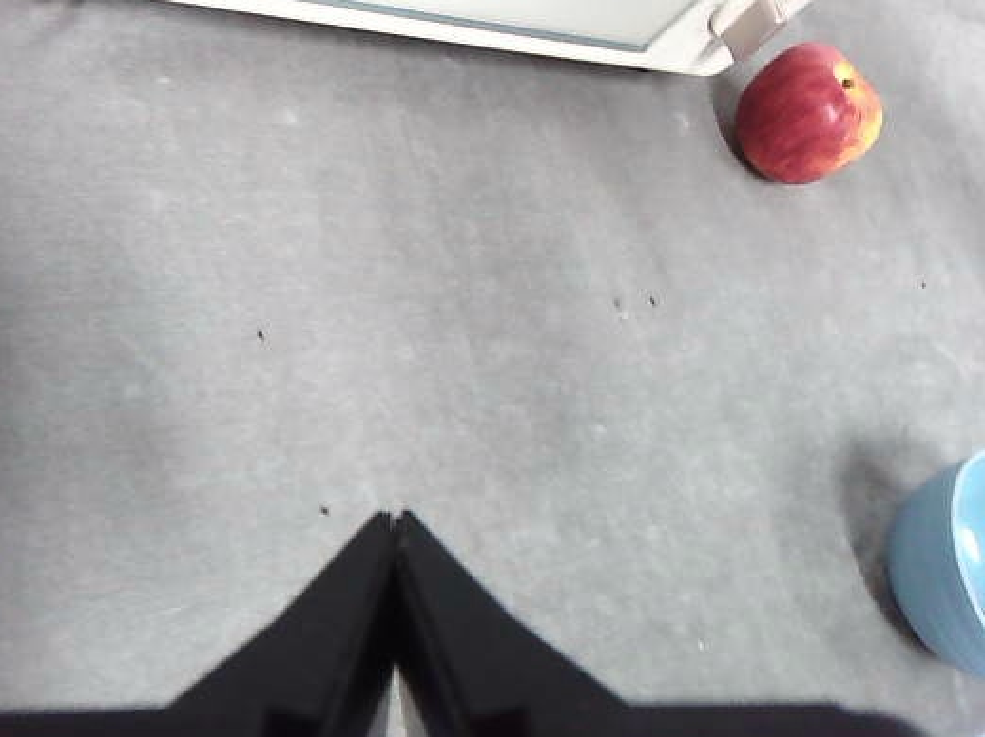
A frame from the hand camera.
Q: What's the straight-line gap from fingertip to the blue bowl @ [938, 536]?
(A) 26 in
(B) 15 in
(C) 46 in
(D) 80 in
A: (B)
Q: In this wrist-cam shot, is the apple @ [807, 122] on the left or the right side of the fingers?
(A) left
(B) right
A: (B)
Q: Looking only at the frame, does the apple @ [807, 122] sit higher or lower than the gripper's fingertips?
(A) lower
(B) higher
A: (B)
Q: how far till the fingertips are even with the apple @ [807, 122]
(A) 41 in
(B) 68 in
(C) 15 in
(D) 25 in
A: (C)
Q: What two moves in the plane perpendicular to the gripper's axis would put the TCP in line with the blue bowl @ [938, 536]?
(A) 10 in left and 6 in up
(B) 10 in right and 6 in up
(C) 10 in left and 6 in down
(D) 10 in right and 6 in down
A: (D)
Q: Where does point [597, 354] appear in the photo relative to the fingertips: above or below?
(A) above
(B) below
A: (A)
